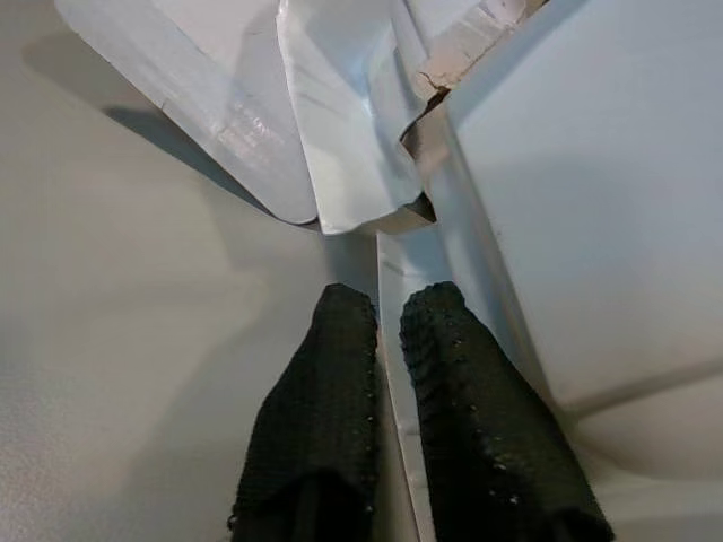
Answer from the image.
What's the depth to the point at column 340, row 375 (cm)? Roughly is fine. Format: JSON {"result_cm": 7}
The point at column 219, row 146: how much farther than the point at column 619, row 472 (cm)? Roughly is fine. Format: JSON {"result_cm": 6}
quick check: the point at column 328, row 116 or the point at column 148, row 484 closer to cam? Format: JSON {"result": "point at column 148, row 484"}
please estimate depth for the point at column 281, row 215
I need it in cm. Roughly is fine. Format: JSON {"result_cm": 13}
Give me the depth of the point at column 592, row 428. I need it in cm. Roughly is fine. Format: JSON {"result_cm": 6}
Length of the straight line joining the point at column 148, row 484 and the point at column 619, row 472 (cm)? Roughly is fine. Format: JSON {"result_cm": 7}
